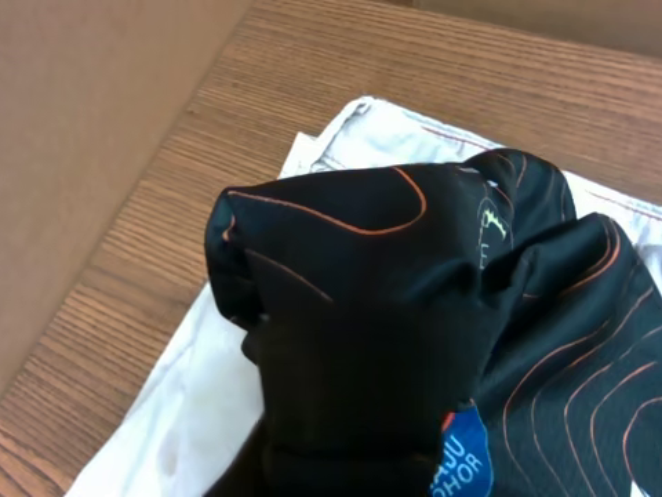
Operator: Of point (182, 202) and the beige garment at (357, 140), which lies nearer to the camera?
Robot: The beige garment at (357, 140) is nearer.
Operator: Measure how far point (164, 470) and the beige garment at (357, 140) are from each other. Use cm. A rough figure will do.
Robot: Estimated: 17 centimeters.
Operator: Give the range difference of point (240, 119) relative to point (545, 145). Use cm. A rough figure will do.
Robot: 5 centimeters more distance.
Operator: Does point (211, 57) lie farther from the camera than point (164, 470)? (yes/no)
Robot: Yes
Operator: Check if point (155, 423) is closer to camera than point (440, 82). (yes/no)
Robot: Yes
Operator: What's the as-the-crow-flies distance from point (440, 82) to point (545, 145), in cm? A rough figure will do.
Robot: They're about 8 centimeters apart.
